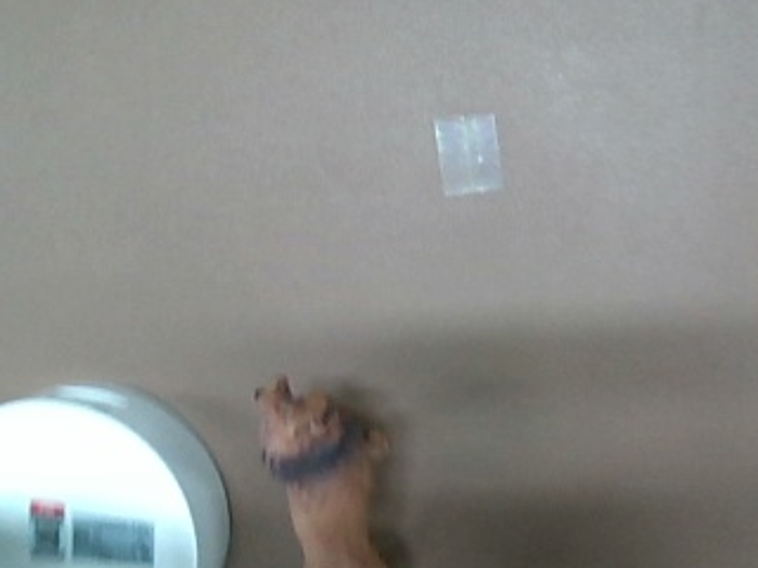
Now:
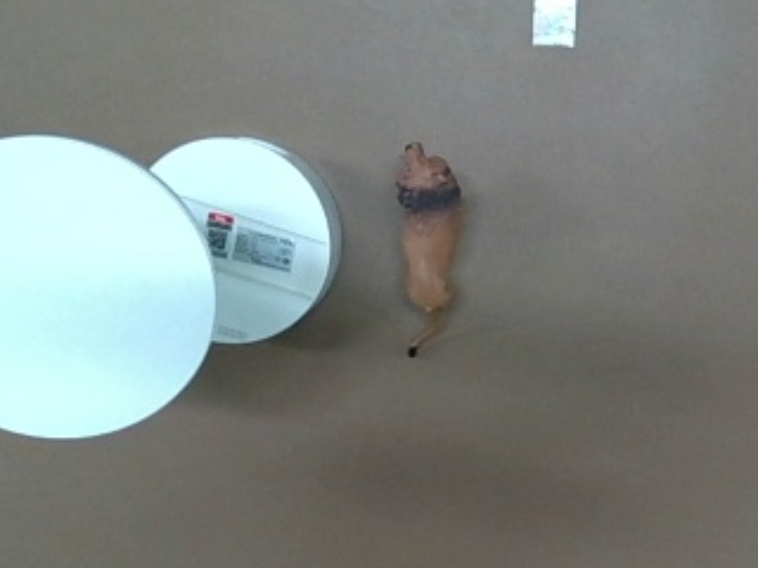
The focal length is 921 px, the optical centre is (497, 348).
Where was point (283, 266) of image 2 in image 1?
[142, 558]
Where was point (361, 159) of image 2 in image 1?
[234, 388]
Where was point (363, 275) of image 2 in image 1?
[268, 544]
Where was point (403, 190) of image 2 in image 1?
[264, 456]
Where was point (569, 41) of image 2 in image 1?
[495, 181]
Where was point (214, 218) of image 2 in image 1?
[38, 511]
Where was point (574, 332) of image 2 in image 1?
out of view
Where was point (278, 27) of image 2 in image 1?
[92, 228]
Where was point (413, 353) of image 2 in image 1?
out of view
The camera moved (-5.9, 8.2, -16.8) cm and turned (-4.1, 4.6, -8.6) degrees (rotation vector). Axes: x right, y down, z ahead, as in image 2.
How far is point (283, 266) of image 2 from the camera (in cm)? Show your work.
In image 1: (142, 558)
Lens distortion: small
Corrected for the turn = (142, 558) rotated by (4.1, -4.6, 8.6) degrees = (36, 434)
Disparity in x = 36 − 283 = -247 px
Pixels from centre = 36 − 497 = -461 px
Depth = (focal length × move right − pixels from centre × move ahead) / disparity = (921 × (-5.9) − (-461) × (-16.8)) / (-247) = (-5433.9 − 7744.8) / (-247) = -13178.7 / (-247) = 53.4 cm
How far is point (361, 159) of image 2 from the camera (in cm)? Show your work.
In image 1: (234, 388)
Lens distortion: small
Corrected for the turn = (234, 388) rotated by (4.1, -4.6, 8.6) degrees = (154, 276)
Disparity in x = 154 − 361 = -207 px
Pixels from centre = 154 − 497 = -343 px
Depth = (focal length × move right − pixels from centre × move ahead) / disparity = (921 × (-5.9) − (-343) × (-16.8)) / (-207) = (-5433.9 − 5762.4) / (-207) = -11196.3 / (-207) = 54.1 cm
